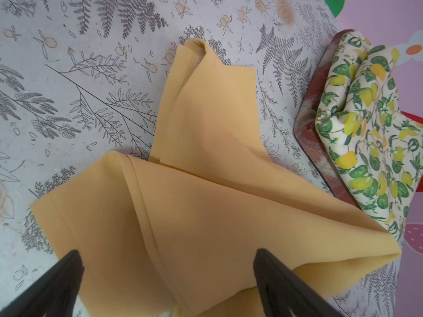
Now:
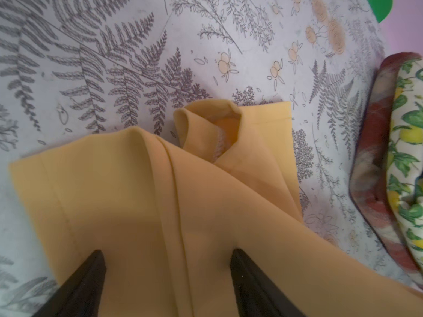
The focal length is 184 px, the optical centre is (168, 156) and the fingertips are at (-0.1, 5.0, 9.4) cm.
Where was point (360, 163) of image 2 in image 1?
[302, 109]
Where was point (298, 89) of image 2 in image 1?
[245, 40]
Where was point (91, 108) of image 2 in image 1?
[82, 7]
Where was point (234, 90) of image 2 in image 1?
[187, 25]
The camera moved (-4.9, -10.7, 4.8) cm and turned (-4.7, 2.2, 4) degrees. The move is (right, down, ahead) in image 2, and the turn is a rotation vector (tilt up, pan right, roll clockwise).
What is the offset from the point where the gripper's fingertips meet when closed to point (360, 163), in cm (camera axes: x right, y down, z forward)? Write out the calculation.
Match in image 1: (302, 109)
Lens distortion: small
Corrected for the turn = (302, 109) rotated by (4.7, -2.2, -4) degrees = (291, 85)
Parallax in y = 85 − 163 = -78 px
Pixels from centre = 85 − 156 = -71 px
Depth = (focal length × move down − pixels from centre × move ahead) / parallax = (184 × (-10.7) − (-71) × 4.8) / (-78) = (-1968.8 − (-340.8)) / (-78) = -1628 / (-78) = 20.9 cm
Right of the camera = (x − centre x) × depth / focal length = (360 − 168) × 20.9 / 184 = 21.8 cm
Down from the camera = (y − centre y) × depth / focal length = (163 − 156) × 20.9 / 184 = 0.8 cm
Offset = (right, down, depth) − fingertips = (21.8, 0.8, 20.9) − (-0.1, 5.0, 9.4) = (21.9, -4.2, 11.5) cm
Between the fingers? no
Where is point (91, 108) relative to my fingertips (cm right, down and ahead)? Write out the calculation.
Match in image 1: (82, 7)
Lens distortion: small, but non-square pixels can throw off triangulation
Depth ≈ 10.3 cm
Right of the camera ≈ -4.3 cm
Down from the camera ≈ -2.5 cm
Offset = (right, down, depth) − fingertips = (-4.3, -2.5, 10.3) − (-0.1, 5.0, 9.4) = (-4.2, -7.5, 0.9) cm
Between the fingers? no
